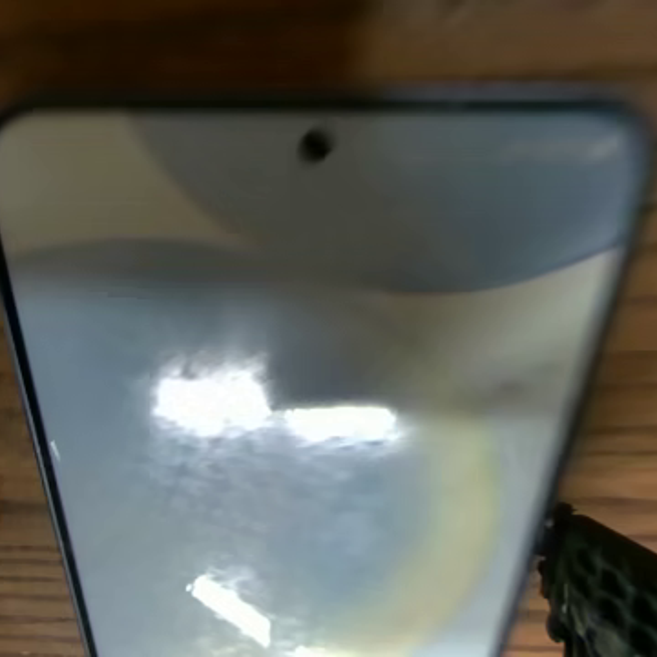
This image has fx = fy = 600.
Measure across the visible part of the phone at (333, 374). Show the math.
Actual size ≈ 7.6 cm
Endpoints: (21, 381), (590, 370)
Size in pixels = √((590 − 21)² + (381 − 370)²) = 569 px
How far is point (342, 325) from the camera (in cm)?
7.5
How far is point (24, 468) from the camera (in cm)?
9.5
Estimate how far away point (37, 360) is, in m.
0.077
